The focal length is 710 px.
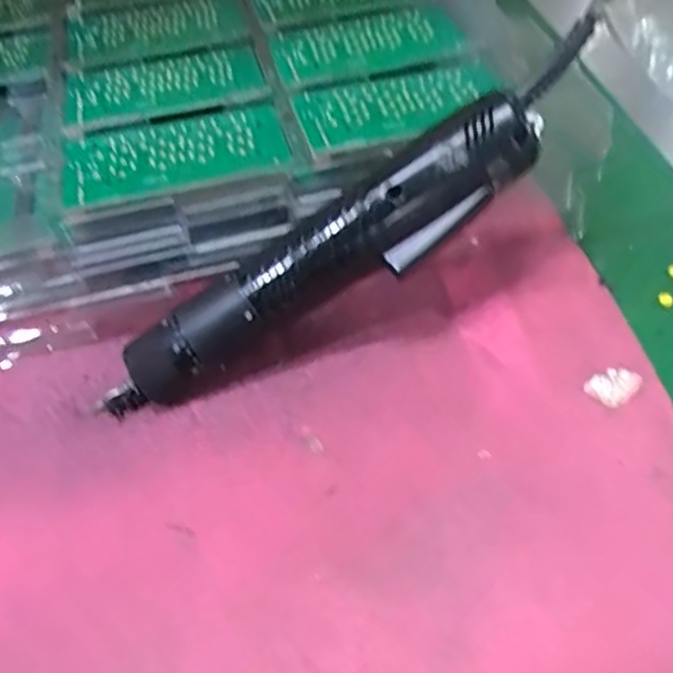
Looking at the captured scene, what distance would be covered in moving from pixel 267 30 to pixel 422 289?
191mm

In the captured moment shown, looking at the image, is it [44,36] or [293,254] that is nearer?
[293,254]

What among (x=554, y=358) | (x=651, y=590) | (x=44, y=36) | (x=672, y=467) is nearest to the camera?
(x=651, y=590)

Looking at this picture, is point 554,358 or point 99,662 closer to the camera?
point 99,662

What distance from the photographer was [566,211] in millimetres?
360

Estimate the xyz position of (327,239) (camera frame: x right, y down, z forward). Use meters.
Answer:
(-0.004, -0.041, 0.298)

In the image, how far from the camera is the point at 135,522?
0.939 ft

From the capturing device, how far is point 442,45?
39.1 centimetres

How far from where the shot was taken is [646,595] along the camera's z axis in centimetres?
24.9

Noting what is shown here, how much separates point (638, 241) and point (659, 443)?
0.130 m

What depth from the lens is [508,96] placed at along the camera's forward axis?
0.290m

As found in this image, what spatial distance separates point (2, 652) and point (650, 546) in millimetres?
240

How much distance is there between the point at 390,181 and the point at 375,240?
2.5 cm

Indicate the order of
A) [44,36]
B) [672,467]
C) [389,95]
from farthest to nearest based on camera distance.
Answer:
1. [44,36]
2. [389,95]
3. [672,467]

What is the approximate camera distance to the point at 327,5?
0.433 m

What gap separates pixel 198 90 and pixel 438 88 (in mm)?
129

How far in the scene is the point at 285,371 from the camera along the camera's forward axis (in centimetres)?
32.8

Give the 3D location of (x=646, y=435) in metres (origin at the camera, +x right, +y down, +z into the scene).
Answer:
(0.127, 0.041, 0.292)

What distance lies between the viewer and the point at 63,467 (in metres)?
0.305

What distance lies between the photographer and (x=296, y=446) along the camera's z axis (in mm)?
302

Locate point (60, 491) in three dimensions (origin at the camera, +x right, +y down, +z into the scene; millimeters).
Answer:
(-116, 65, 298)

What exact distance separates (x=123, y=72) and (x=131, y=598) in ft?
0.930

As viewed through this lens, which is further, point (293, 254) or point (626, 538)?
point (293, 254)
